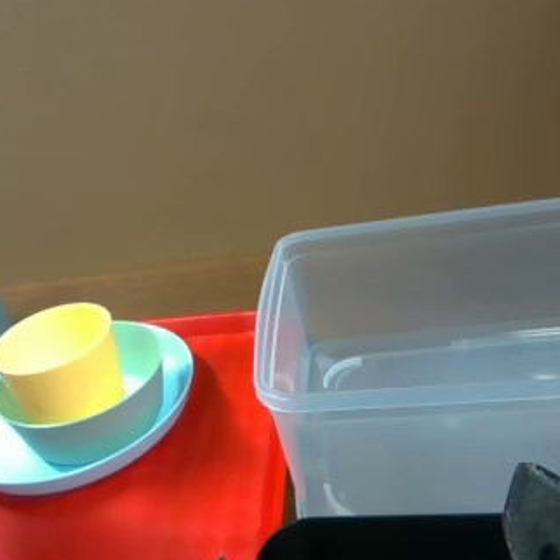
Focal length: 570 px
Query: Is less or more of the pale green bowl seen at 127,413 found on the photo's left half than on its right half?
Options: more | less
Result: more
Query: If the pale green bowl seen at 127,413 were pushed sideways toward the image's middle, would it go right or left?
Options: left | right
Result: right
